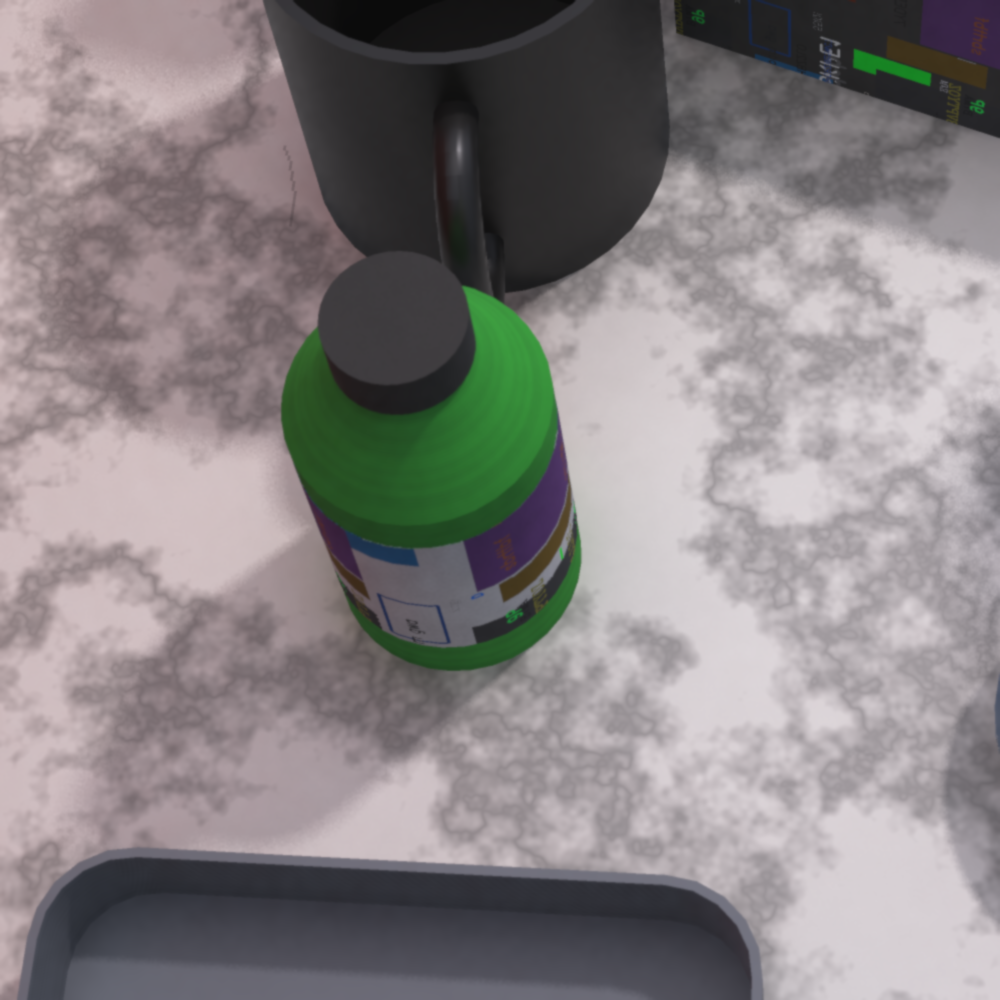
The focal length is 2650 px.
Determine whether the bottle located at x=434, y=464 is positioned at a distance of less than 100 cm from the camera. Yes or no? yes
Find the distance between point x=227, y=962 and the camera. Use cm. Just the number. 58.7
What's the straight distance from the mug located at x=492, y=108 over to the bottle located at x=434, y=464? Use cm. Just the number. 9.3
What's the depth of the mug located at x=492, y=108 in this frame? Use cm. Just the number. 58.3
